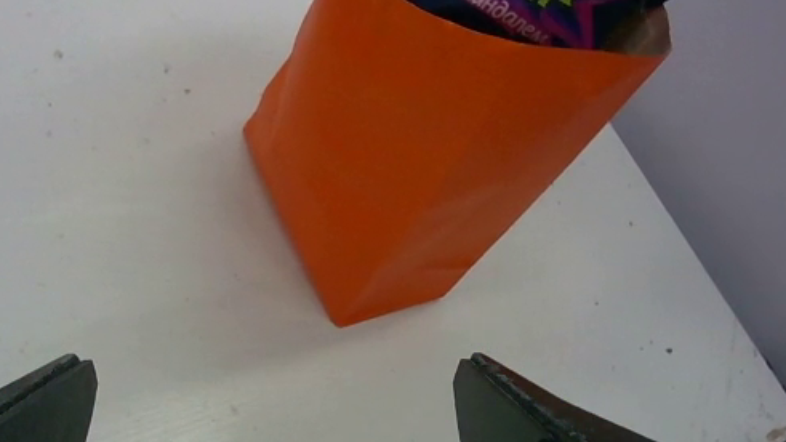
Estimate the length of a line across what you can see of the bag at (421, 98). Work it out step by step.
Real span: about 19.0 cm
Opposite edges: (314, 2), (534, 199)
Apparent span = sqrt((534 - 314)^2 + (199 - 2)^2) = 295 px
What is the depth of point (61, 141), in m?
0.48
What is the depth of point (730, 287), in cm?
74.2
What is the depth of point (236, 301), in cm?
47.5
